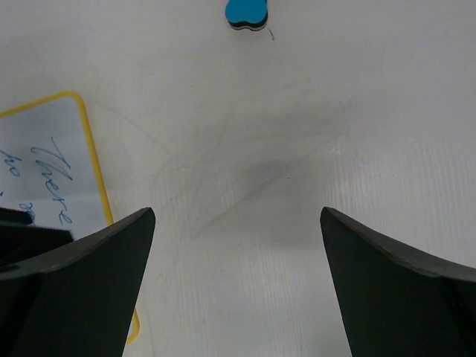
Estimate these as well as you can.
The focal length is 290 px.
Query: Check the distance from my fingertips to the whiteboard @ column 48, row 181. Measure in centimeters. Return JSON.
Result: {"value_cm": 29.1}
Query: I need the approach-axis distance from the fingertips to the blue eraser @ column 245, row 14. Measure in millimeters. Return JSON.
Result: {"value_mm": 213}
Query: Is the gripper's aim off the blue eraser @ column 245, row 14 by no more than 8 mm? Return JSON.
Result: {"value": false}
